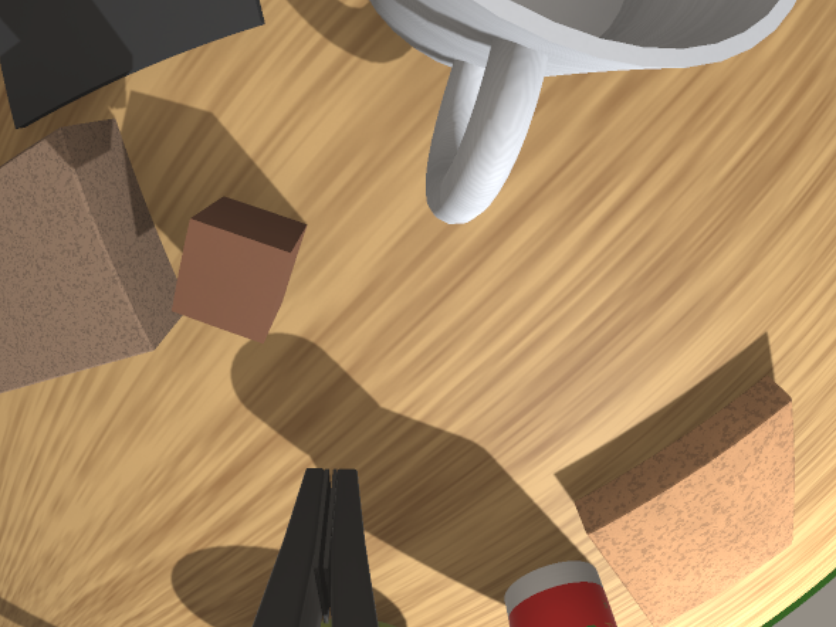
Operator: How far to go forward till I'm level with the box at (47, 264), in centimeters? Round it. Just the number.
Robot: 4
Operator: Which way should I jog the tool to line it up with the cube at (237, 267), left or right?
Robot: left
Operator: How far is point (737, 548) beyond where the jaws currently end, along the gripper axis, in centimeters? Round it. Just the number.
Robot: 5
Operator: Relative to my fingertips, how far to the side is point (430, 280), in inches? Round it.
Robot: right by 1
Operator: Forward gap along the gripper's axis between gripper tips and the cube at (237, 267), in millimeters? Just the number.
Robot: 45
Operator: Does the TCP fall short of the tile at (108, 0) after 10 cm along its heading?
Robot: No.
